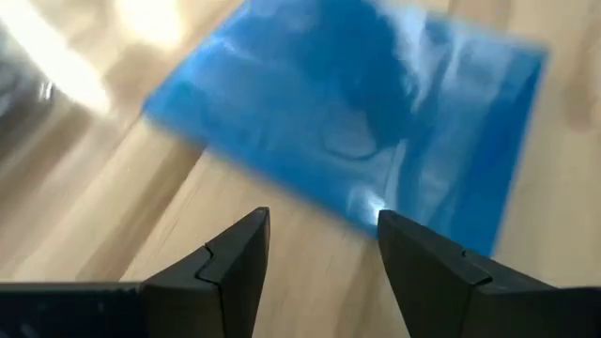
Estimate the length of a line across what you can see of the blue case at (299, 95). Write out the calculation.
Actual size: about 18.2 cm
Edge pixels: (182, 63), (518, 155)
Size in pixels = sqrt((518 - 182)^2 + (155 - 63)^2) = 348 px
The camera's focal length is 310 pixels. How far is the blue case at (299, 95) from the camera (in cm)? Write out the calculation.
Distance from the camera = focal length * actual size / size in pixels = 310 * 18.2 / 348 = 16.2 cm
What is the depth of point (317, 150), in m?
0.15
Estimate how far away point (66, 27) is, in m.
0.20
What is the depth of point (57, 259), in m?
0.12
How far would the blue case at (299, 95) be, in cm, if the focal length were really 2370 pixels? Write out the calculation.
Distance from the camera = focal length * actual size / size in pixels = 2370 * 18.2 / 348 = 123.9 cm
